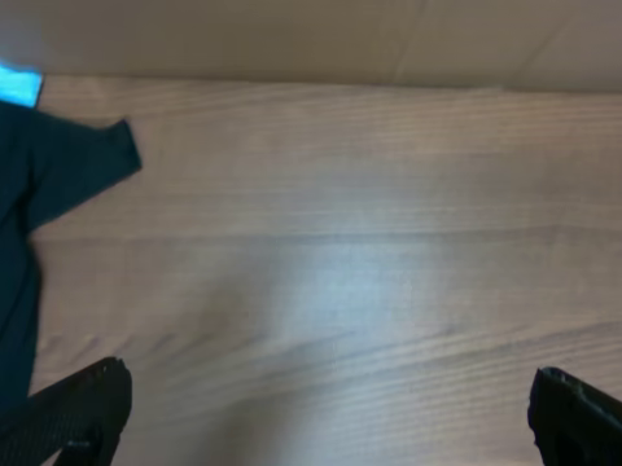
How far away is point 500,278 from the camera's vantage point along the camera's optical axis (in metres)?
0.41

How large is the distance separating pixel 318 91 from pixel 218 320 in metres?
0.25

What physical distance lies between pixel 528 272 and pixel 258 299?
26.9cm

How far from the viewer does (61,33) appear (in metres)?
0.37

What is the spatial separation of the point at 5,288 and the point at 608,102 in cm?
63.5

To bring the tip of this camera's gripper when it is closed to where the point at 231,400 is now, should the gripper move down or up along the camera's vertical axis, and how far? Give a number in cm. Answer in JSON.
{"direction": "down", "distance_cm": 11.3}

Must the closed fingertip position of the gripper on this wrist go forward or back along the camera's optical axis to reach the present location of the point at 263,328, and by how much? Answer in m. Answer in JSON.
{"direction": "forward", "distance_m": 0.291}

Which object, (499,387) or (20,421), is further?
(499,387)

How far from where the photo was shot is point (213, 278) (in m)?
0.39

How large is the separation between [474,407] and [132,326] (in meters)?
0.32

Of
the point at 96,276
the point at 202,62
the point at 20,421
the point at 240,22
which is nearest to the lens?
the point at 20,421

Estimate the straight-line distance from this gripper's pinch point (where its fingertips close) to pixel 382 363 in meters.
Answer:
0.31

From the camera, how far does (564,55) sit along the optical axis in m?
0.41

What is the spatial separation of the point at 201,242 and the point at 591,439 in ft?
1.19

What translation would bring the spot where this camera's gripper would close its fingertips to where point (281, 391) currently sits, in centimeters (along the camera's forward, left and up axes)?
(28.0, 3.0, -10.7)

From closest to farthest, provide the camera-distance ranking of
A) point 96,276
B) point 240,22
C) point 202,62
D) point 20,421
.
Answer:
point 20,421 → point 240,22 → point 96,276 → point 202,62

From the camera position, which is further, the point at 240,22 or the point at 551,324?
the point at 551,324

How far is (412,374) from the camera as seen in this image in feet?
1.26

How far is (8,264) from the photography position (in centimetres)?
36.3

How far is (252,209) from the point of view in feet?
1.35

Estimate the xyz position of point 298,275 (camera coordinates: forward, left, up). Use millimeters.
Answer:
(399, 11, -40)

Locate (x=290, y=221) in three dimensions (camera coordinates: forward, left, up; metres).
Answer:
(0.410, 0.019, 0.011)

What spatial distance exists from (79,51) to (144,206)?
0.500 ft

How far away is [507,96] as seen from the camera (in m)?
0.46

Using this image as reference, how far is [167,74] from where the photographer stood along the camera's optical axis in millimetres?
431

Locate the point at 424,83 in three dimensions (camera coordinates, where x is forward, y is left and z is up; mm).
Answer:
(456, -125, 164)

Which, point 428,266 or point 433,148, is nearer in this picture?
point 428,266
